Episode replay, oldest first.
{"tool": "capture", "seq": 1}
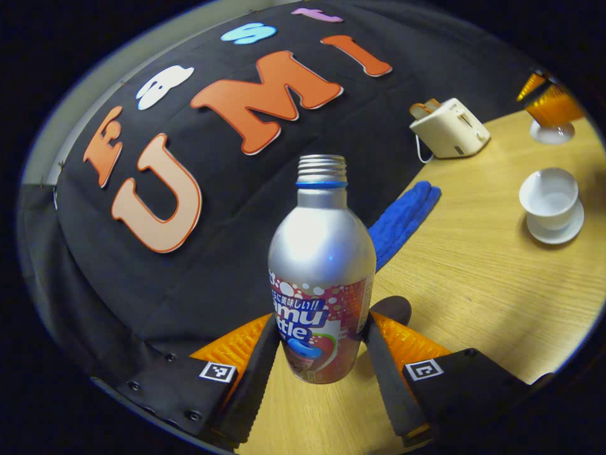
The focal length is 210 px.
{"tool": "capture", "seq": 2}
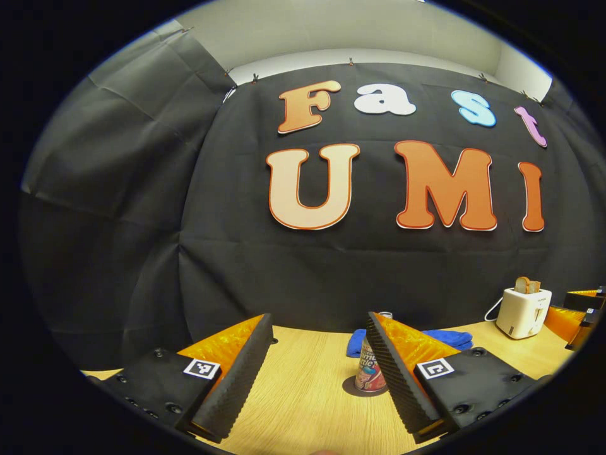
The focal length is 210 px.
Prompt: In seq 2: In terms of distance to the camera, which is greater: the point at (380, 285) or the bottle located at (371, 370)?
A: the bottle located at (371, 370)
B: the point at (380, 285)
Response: B

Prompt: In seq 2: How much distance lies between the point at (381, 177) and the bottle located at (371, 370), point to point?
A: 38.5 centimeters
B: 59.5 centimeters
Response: B

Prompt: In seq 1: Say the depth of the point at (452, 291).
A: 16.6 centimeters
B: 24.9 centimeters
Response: A

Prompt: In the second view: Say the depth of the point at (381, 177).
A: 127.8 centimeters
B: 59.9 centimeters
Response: B

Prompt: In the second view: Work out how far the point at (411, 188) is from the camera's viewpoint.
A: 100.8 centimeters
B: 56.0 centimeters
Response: B

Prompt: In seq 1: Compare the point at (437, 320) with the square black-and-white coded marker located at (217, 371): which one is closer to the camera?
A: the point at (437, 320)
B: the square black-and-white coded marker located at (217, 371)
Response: B

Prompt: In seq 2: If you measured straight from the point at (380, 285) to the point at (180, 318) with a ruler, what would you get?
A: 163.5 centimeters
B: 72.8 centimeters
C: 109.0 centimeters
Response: B

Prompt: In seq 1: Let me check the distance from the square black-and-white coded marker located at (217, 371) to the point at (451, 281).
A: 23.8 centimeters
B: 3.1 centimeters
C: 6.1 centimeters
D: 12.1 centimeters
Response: A

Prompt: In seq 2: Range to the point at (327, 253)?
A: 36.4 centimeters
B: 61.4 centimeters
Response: B

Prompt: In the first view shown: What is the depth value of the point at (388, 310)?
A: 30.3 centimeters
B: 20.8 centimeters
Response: B

